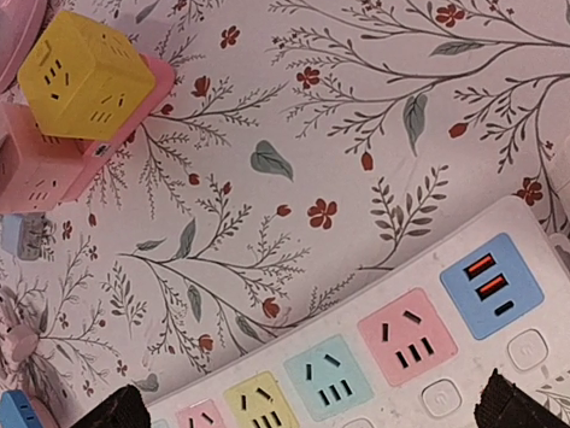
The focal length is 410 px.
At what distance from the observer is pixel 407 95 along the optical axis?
20.4cm

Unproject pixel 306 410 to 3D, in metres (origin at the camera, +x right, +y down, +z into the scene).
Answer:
(0.009, 0.093, 0.180)

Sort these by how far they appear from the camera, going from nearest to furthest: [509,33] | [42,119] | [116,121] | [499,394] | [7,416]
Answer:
[499,394], [509,33], [42,119], [116,121], [7,416]

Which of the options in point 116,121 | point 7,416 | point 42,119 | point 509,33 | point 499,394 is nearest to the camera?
point 499,394

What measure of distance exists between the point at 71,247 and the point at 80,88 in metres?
0.165

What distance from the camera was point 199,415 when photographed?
207 millimetres

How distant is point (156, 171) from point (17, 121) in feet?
0.351

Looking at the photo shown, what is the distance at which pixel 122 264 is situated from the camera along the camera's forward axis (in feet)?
0.941

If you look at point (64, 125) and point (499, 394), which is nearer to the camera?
point (499, 394)

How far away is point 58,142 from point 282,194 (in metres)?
0.166

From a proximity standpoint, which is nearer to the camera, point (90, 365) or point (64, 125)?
point (64, 125)

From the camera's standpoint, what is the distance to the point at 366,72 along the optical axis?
21.6cm

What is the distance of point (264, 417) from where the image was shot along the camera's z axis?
190mm

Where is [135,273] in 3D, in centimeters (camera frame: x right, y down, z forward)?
(-10.7, 4.2, 27.9)

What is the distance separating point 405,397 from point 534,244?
0.276 ft

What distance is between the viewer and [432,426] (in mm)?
153

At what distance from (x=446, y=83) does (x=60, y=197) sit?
0.910ft

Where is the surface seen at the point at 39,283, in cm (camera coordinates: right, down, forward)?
(-23.5, 6.8, 34.2)

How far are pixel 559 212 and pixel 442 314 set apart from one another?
7.7cm

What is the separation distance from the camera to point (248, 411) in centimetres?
19.4

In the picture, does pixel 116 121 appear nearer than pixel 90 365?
Yes

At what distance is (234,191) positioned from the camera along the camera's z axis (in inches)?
9.73

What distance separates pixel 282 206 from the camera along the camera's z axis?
0.758 feet
